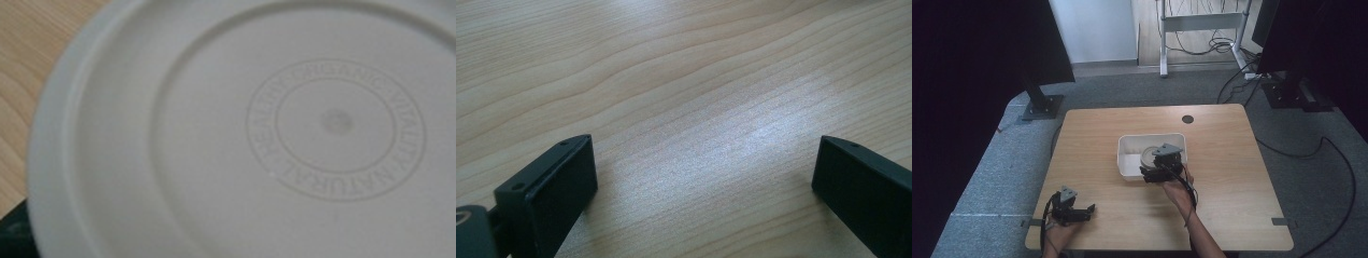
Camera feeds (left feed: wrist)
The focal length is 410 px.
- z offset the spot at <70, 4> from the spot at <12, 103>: 70 mm.
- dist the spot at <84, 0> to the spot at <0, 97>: 113 mm.
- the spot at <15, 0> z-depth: 365 mm.
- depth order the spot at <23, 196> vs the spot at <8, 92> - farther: The spot at <8, 92>.
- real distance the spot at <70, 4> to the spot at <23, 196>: 183 mm.
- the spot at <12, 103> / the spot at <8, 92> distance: 13 mm.
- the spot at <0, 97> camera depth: 290 mm.
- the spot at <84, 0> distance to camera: 356 mm.
